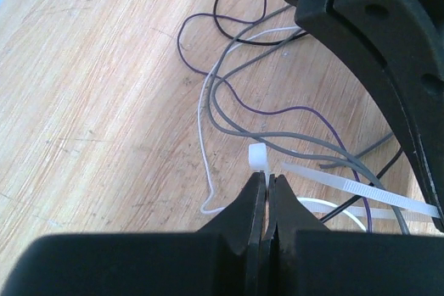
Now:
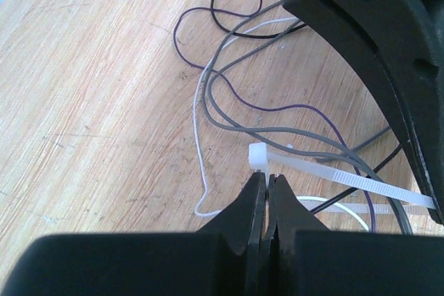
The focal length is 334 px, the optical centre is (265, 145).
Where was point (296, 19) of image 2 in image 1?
[299, 29]
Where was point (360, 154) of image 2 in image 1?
[362, 160]
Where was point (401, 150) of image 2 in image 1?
[402, 157]
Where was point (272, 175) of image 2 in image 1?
on the gripper
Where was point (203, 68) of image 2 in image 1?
[207, 74]
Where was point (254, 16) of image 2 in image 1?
[257, 23]
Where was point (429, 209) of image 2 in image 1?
[434, 218]
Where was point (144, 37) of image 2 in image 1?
[147, 42]
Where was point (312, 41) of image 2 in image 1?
[315, 50]
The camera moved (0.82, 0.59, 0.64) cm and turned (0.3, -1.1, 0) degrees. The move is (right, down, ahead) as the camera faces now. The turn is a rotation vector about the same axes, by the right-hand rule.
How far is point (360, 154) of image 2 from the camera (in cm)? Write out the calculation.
Match in image 1: (362, 160)
Lens distortion: small
With the camera's turn undone = (362, 160) rotated by (-0.3, 1.1, 0) degrees = (369, 162)
Parallax in x = 369 - 360 = 9 px, too small to triangulate
Depth ≈ 21.9 cm
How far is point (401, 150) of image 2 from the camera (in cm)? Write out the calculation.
Match in image 1: (402, 157)
Lens distortion: small
With the camera's turn undone = (402, 157) rotated by (-0.3, 1.1, 0) degrees = (410, 159)
Parallax in x = 410 - 401 = 9 px, too small to triangulate
Depth ≈ 21.3 cm
